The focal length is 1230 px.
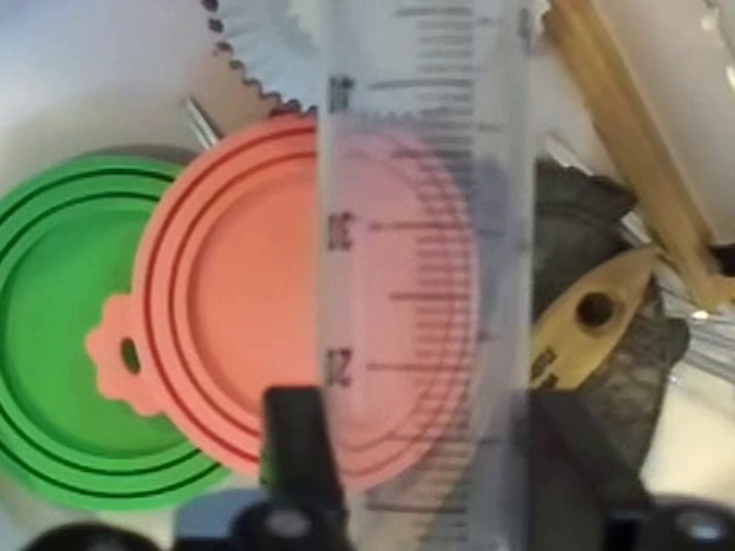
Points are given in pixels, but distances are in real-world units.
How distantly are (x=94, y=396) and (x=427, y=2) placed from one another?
0.173m

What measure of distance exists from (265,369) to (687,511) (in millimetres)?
181

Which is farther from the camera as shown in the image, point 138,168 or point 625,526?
point 138,168

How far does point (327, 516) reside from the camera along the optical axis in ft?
0.425

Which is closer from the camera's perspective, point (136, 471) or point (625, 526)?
point (625, 526)

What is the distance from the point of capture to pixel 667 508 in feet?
0.445

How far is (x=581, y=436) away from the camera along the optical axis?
0.156 metres

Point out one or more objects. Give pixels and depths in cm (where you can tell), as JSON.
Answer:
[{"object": "transparent cylinder", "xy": [431, 176]}, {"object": "pink disc", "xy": [221, 287], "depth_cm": 30.1}, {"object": "green disc", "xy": [37, 322], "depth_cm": 30.5}]

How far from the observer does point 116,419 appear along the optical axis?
1.014 feet

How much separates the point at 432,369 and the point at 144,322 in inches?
5.51

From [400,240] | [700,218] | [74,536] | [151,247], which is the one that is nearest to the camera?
[74,536]

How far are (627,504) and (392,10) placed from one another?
73 millimetres

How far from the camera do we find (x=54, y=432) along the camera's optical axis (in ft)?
1.008

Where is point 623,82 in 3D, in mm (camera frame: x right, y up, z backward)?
(61, 47, -315)

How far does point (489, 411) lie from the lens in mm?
171

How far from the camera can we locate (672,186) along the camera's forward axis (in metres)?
0.316

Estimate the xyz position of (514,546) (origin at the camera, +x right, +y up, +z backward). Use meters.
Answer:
(0.020, -0.037, -0.171)

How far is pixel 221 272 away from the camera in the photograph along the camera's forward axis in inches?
11.84
